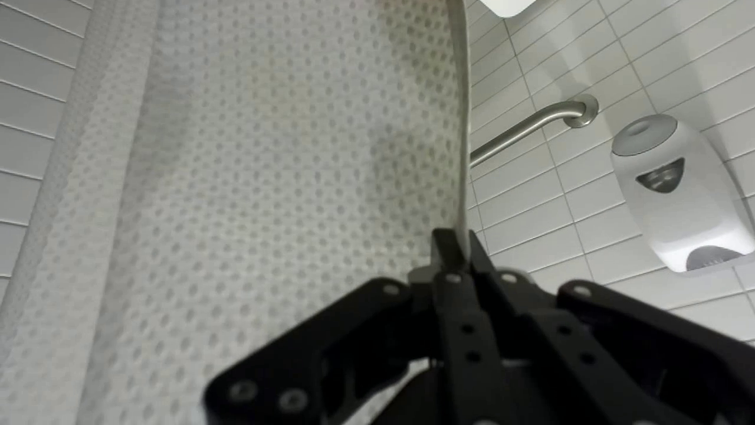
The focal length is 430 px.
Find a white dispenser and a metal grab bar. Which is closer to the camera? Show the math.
White dispenser: pixel (678, 203), depth: about 74.3 cm
Metal grab bar: pixel (525, 129), depth: about 107.3 cm
Depths: 74.3 < 107.3
Closer to the camera: white dispenser
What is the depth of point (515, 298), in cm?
11.6
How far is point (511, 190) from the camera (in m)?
1.145
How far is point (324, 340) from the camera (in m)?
0.097
